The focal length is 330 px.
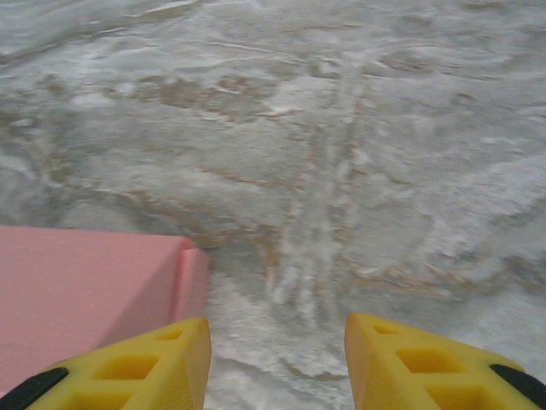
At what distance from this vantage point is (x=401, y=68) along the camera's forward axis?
0.843 feet

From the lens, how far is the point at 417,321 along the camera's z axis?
0.657ft

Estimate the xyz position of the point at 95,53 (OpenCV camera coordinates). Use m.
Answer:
(-0.161, -0.137, 0.298)

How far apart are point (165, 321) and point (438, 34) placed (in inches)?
11.26

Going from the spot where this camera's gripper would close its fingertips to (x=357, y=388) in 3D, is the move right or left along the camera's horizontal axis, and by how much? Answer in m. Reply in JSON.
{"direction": "right", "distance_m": 0.020}

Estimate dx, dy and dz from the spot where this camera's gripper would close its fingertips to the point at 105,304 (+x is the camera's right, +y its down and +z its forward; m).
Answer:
(-0.077, 0.009, 0.056)

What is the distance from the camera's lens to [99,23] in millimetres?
308

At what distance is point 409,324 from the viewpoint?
20.1 centimetres

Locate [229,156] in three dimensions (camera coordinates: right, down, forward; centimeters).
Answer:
(-3.4, -3.6, 25.0)

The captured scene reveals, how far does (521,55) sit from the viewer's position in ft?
0.815

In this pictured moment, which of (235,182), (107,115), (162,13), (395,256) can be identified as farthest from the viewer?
(162,13)

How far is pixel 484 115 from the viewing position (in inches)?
9.33

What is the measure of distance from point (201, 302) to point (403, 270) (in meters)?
0.129

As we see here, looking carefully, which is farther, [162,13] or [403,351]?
[162,13]

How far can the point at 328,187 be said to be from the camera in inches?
9.19

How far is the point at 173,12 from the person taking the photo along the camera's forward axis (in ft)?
0.991

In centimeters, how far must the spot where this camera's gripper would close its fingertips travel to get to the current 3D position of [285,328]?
12.2

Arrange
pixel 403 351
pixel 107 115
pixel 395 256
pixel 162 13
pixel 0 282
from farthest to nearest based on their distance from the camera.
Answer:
pixel 162 13 > pixel 107 115 > pixel 395 256 > pixel 0 282 > pixel 403 351

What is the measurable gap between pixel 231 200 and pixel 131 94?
132 mm

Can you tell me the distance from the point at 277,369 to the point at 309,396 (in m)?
0.024

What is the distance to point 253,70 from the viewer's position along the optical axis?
0.272 metres

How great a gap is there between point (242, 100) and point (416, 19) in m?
0.158

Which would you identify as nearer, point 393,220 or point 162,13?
point 393,220

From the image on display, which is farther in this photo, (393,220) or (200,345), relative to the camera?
(393,220)

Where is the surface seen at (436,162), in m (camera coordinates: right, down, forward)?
(0.113, -0.030, 0.230)

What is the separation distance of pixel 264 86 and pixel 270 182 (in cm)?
8.3

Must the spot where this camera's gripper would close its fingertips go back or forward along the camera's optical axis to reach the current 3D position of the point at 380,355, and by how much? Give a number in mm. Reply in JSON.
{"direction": "back", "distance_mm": 26}
